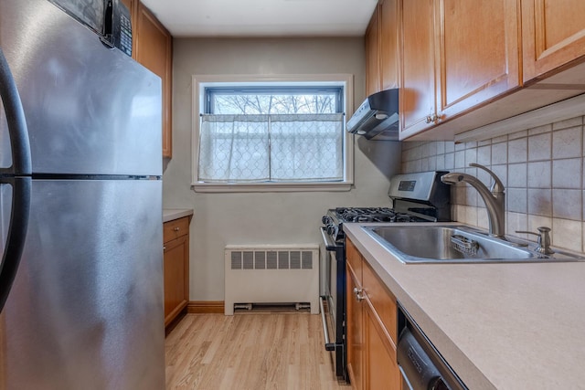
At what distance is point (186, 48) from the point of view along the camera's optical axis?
8.13 ft

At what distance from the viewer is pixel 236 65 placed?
2.48 meters

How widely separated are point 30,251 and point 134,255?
0.40 m

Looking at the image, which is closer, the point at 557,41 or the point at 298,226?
the point at 557,41

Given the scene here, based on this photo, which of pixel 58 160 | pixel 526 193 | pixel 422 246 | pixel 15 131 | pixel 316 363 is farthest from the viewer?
pixel 316 363

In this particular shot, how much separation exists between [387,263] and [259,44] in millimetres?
2292

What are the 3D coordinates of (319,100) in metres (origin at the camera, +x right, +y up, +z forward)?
(0.25, 0.88, 2.64)

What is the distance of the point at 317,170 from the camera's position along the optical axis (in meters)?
2.51

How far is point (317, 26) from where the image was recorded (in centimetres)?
229

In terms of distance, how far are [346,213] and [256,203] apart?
86 centimetres

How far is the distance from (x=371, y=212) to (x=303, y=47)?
1.54 m

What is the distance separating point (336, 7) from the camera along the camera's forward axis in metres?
2.04

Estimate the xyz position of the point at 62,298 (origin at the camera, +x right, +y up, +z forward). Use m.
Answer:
(-0.63, -0.28, 0.78)

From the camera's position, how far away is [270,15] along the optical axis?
6.98 ft

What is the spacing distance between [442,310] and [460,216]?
4.23 feet

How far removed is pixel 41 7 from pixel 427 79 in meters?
1.34

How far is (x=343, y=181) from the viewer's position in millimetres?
2508

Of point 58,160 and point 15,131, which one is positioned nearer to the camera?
point 15,131

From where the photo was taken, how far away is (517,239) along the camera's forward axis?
1.12m

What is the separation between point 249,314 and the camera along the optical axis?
7.98 feet

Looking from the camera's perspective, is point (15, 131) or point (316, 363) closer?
point (15, 131)

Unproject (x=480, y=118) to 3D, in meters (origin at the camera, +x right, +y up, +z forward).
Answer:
(0.74, 0.30, 1.13)

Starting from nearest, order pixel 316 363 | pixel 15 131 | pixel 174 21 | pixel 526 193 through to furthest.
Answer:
pixel 15 131 < pixel 526 193 < pixel 316 363 < pixel 174 21
